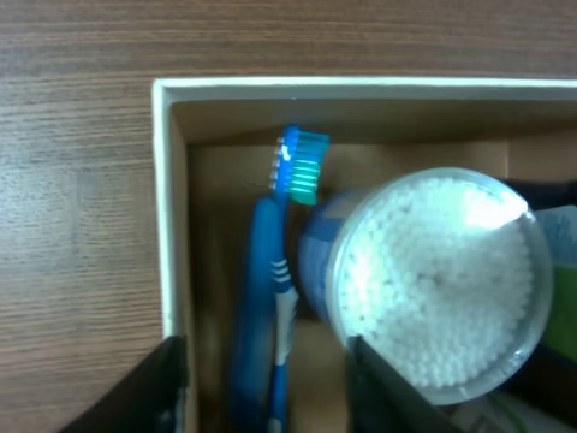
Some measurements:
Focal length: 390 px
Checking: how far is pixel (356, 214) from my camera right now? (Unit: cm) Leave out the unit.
12.6
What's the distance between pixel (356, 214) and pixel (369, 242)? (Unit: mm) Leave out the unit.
10
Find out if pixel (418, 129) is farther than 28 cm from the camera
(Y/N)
N
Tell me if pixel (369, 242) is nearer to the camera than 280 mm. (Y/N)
Y
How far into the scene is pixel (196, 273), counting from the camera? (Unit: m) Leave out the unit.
0.198
